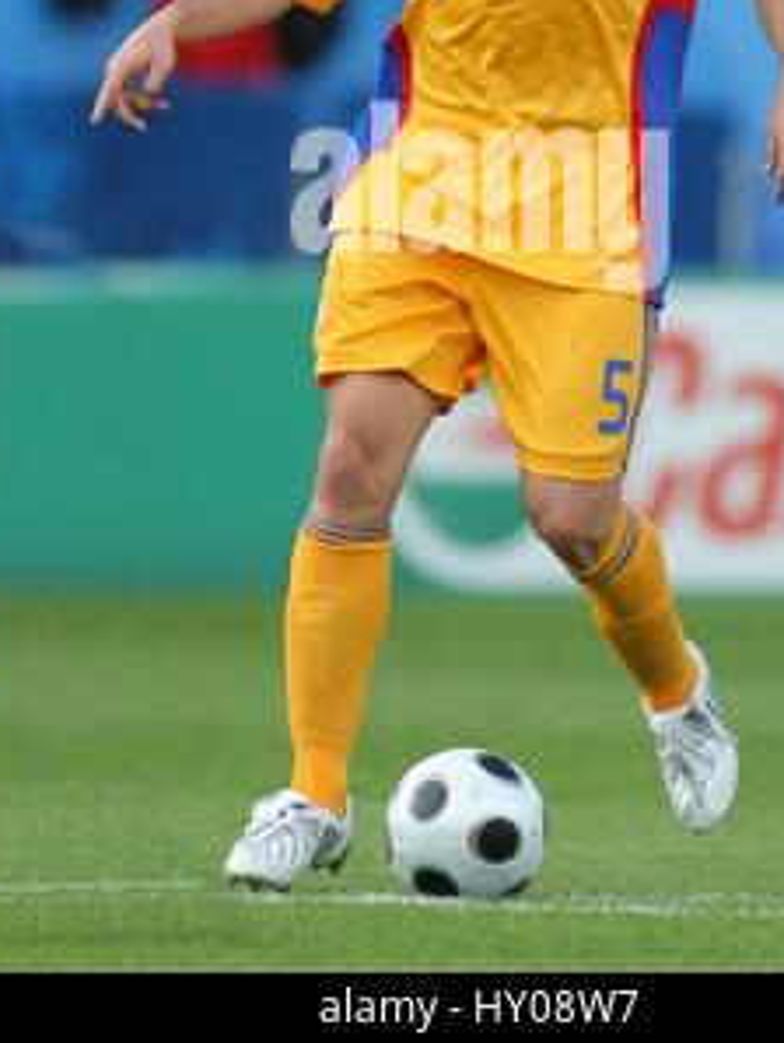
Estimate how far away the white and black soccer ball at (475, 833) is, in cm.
766.0
